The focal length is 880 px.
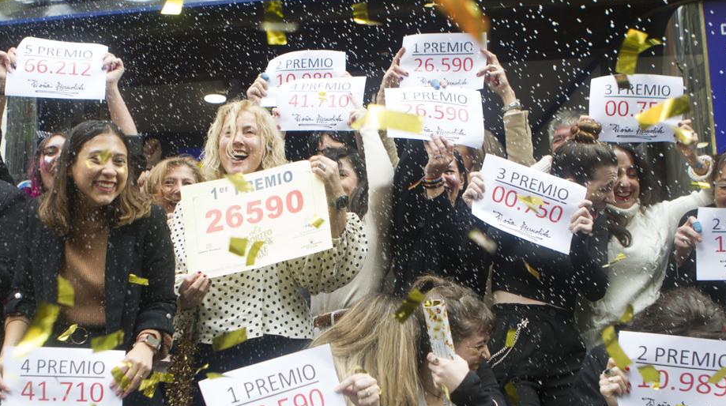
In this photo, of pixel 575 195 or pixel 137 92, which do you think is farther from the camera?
pixel 137 92

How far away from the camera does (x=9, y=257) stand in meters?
3.21

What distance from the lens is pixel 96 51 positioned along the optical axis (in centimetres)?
371

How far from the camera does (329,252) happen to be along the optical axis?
3139 mm

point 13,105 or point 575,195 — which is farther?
point 13,105

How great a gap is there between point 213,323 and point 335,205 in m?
0.59

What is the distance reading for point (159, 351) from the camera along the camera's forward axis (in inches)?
114

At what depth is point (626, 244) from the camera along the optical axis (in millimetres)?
3634

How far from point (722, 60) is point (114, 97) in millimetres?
3617

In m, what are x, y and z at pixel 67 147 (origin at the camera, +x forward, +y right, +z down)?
(2.91, -0.99, -0.19)

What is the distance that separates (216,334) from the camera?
3.04m

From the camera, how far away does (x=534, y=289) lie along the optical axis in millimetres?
3353

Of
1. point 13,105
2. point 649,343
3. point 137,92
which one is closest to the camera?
point 649,343

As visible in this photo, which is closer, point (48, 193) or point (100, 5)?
point (48, 193)

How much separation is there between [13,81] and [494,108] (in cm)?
448

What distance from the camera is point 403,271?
3.53 m

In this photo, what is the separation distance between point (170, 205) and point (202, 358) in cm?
102

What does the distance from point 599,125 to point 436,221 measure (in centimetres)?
90

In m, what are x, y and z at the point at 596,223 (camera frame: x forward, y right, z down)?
(3.44, 0.90, 0.08)

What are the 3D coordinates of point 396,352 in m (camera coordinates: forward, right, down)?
(2.73, 0.10, 0.46)

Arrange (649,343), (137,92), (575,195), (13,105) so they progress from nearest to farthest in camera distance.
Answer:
(649,343), (575,195), (13,105), (137,92)

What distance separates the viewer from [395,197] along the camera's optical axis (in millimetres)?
3638

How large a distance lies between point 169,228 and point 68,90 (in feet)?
2.98
